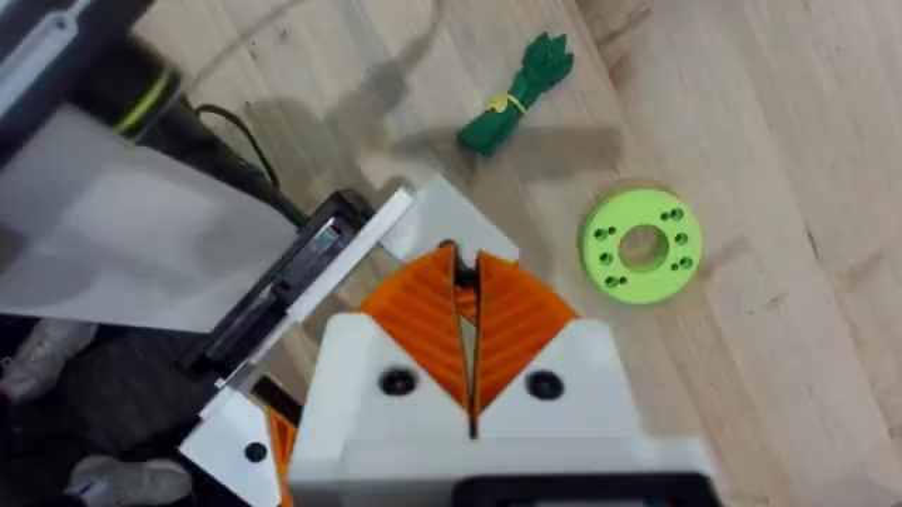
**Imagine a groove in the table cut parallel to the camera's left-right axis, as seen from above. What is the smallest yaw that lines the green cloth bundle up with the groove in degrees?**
48°

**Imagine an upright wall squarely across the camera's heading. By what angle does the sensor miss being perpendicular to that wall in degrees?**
13°

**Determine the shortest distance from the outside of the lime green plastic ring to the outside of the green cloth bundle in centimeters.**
8 centimeters

